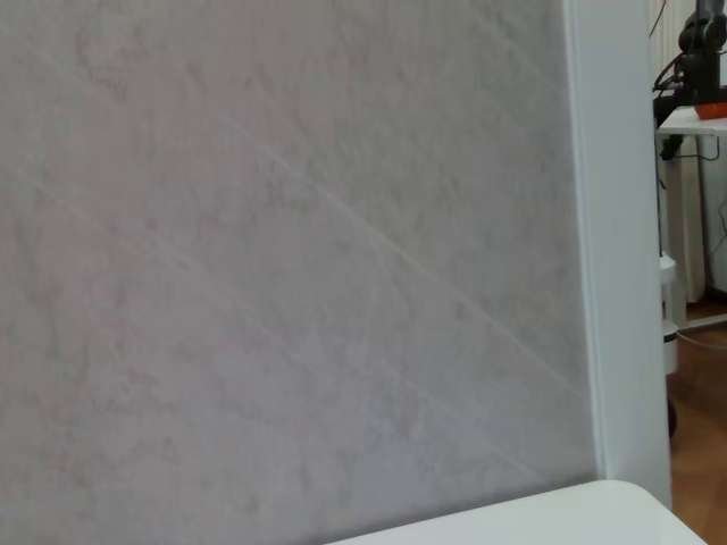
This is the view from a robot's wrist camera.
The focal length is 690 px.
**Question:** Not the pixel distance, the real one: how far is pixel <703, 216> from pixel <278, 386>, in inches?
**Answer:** 98 inches

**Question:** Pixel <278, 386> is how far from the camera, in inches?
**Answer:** 19 inches

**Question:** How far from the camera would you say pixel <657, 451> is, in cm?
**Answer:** 56 centimeters

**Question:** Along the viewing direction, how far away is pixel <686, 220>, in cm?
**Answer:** 258 centimeters

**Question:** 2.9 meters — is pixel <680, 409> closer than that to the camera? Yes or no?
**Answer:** yes

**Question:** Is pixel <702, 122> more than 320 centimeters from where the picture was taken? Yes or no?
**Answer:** no

